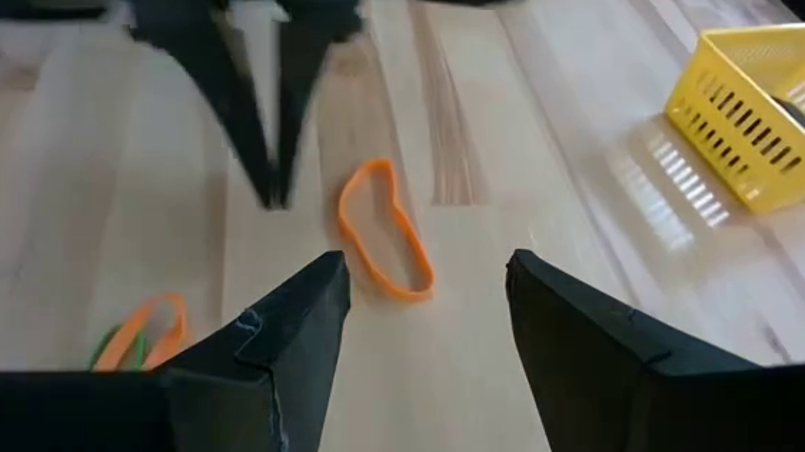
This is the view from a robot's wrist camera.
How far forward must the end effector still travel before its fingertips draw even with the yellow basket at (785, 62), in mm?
250 millimeters

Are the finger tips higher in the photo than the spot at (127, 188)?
no

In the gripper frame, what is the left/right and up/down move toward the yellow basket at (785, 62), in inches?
10.7 inches right, 1.1 inches up

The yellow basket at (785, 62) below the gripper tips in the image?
no

